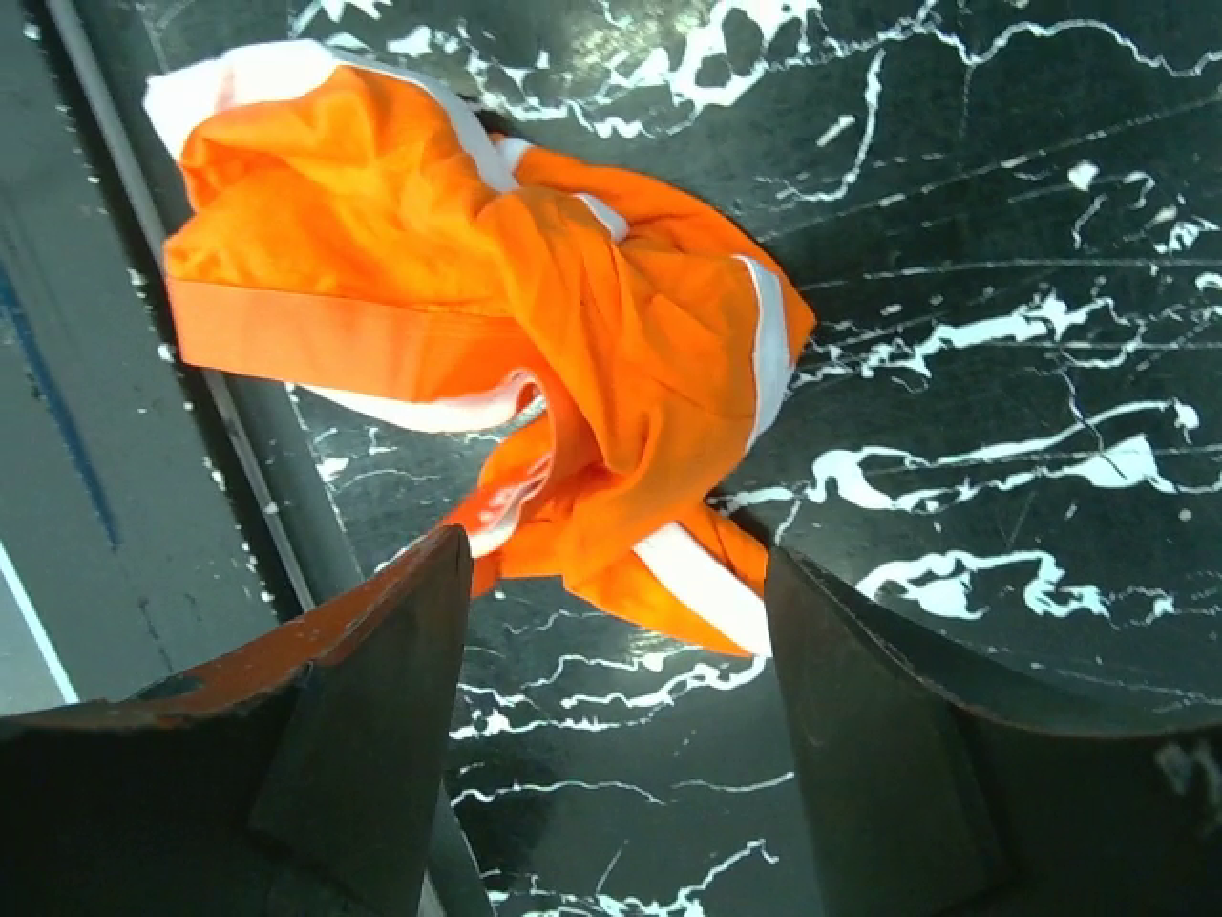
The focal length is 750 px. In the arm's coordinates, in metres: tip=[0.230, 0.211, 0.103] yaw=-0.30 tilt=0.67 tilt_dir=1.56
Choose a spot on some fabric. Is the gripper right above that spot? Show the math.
Fabric: at (384, 256)
Spot straight below the gripper: (641, 515)
Gap right in the image ≈ -0.091 m
Gap up in the image ≈ 0.064 m
Image right, in the arm's axes = (cos(yaw), sin(yaw)) = (cos(-0.30), sin(-0.30)) = (0.955, -0.296)
Image up, in the arm's axes = (-sin(yaw), cos(yaw)) = (0.296, 0.955)
Move = gap right · image right + gap up · image up = -0.091 · (0.955, -0.296) + 0.064 · (0.296, 0.955) = (-0.068, 0.088) m
Goal = tip + move = (0.230, 0.211) + (-0.068, 0.088) = (0.162, 0.299) m
Length of the move = √((-0.068)² + 0.088²) = 0.111 m
Lined up (within 0.02 m)? 0.111 ≥ 0.02, so no
